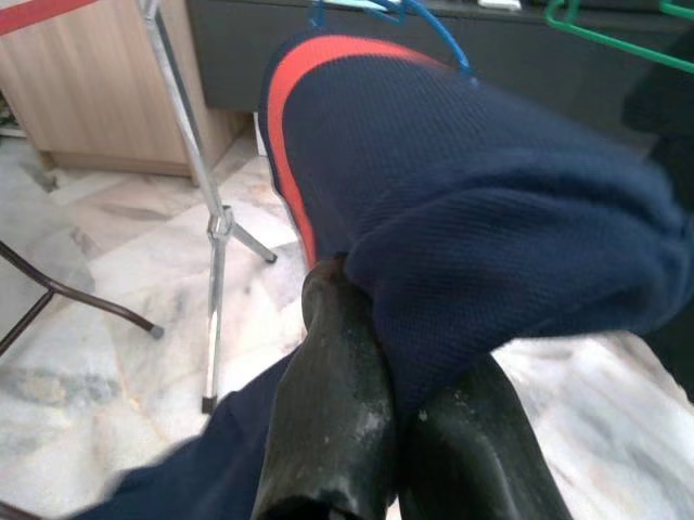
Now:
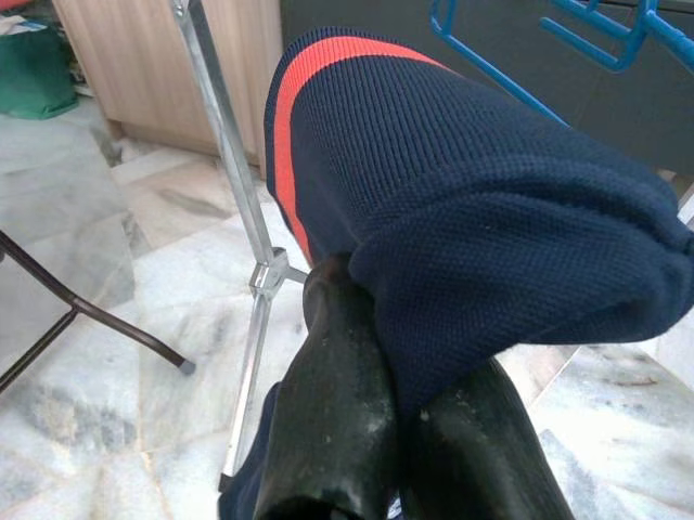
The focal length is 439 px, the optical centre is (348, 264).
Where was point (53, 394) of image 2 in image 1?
[36, 373]
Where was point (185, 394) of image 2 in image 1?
[159, 353]
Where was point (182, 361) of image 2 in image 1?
[152, 326]
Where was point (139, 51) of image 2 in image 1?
[69, 85]
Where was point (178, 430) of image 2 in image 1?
[158, 378]
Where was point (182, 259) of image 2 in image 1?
[134, 255]
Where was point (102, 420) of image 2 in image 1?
[87, 383]
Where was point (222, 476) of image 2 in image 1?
[203, 400]
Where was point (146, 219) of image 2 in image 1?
[93, 229]
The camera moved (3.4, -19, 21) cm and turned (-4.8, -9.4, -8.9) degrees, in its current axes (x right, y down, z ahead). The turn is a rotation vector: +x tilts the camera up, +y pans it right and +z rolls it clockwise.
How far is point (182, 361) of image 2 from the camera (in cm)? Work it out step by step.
In image 1: (152, 326)
Lens distortion: small
Corrected for the turn = (152, 326) rotated by (4.8, 9.4, 8.9) degrees = (230, 263)
Shift in y = 263 − 361 = -98 px
Pixels from centre = 263 − 264 = -1 px
Depth = (focal length × move down − pixels from centre × move ahead) ÷ shift = (439 × (-19) − (-1) × 21) ÷ (-98) = (-8341 − (-21)) ÷ (-98) = -8320 ÷ (-98) = 84.9 cm
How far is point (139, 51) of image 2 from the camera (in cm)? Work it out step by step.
In image 1: (69, 85)
Lens distortion: small
Corrected for the turn = (69, 85) rotated by (4.8, 9.4, 8.9) degrees = (184, 23)
Shift in x = 184 − 139 = 45 px
Pixels from centre = 184 − 348 = -164 px
Depth = (focal length × move right − pixels from centre × move ahead) ÷ shift = (439 × 3.4 − (-164) × 21) ÷ 45 = (1492.6 − (-3444)) ÷ 45 = 4936.6 ÷ 45 = 109.7 cm
